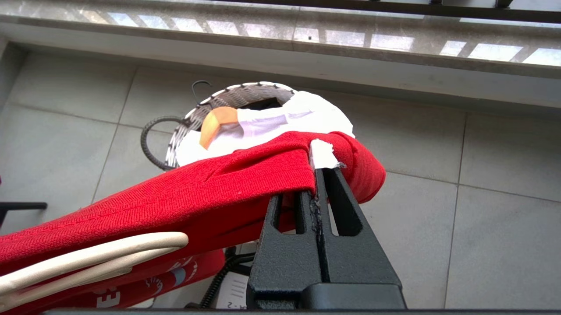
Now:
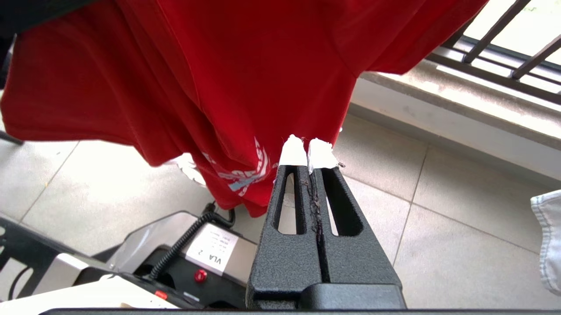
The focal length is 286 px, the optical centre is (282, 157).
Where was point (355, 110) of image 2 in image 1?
[371, 90]
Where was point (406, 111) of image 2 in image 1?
[431, 81]
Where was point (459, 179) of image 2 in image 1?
[513, 143]
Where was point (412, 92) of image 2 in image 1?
[434, 61]
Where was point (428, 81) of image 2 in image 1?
[453, 42]
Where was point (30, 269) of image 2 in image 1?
out of view
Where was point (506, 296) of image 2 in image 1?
out of view
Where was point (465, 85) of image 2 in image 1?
[505, 35]
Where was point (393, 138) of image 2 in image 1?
[421, 111]
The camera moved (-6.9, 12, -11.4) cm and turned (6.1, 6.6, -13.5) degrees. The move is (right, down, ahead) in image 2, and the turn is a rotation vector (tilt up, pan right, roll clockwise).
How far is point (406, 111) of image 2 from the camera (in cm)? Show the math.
Match in image 1: (431, 81)
Lens distortion: small
Without the rotation = (431, 81) rotated by (-6.1, -6.6, 13.5) degrees = (399, 146)
Parallax in y = 146 − 111 = 35 px
Pixels from centre = 146 − 157 = -11 px
Depth = (focal length × move down − pixels from centre × move ahead) / parallax = (286 × 12 − (-11) × (-11.4)) / 35 = (3432 − 125.4) / 35 = 3306.6 / 35 = 94.5 cm
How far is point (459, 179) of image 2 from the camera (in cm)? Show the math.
Match in image 1: (513, 143)
Lens distortion: small
Without the rotation = (513, 143) rotated by (-6.1, -6.6, 13.5) degrees = (459, 220)
Parallax in y = 220 − 179 = 41 px
Pixels from centre = 220 − 157 = 63 px
Depth = (focal length × move down − pixels from centre × move ahead) / parallax = (286 × 12 − 63 × (-11.4)) / 41 = (3432 − (-718.2)) / 41 = 4150.2 / 41 = 101.2 cm
